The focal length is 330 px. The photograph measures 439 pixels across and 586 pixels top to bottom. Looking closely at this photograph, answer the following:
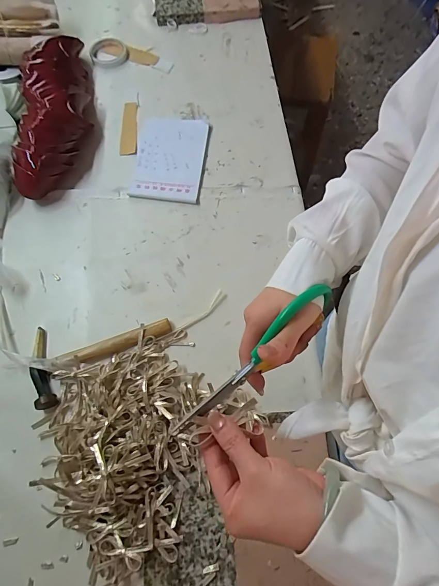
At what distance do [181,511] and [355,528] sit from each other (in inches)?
12.95

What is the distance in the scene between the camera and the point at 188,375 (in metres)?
0.563

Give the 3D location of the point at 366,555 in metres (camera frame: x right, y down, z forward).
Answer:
(0.099, 0.177, 0.225)

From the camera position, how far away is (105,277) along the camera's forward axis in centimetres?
63.8

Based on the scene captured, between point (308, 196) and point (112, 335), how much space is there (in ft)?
4.230

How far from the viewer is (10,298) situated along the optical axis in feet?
2.030

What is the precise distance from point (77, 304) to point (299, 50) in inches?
44.45

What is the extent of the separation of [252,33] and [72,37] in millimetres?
449

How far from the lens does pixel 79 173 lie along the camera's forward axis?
723 mm

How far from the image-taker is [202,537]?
47.5 centimetres

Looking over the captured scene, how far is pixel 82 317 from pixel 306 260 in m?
0.455

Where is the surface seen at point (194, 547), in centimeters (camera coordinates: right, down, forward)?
(-3.5, 35.9, 47.0)

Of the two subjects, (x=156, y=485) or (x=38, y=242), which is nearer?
(x=156, y=485)

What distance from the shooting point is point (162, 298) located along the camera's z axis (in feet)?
2.042

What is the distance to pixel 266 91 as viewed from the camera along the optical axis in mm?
813

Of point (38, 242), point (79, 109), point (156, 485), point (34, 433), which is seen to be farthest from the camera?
point (79, 109)

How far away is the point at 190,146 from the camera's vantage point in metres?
0.757

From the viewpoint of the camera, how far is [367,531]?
23.6cm

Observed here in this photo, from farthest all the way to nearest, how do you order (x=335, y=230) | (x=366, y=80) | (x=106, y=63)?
1. (x=366, y=80)
2. (x=106, y=63)
3. (x=335, y=230)

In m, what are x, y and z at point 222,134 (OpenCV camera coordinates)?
(0.006, -0.361, 0.760)

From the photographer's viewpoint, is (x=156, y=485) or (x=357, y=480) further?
(x=156, y=485)

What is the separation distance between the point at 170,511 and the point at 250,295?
14.46 inches

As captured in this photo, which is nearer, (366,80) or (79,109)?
(79,109)
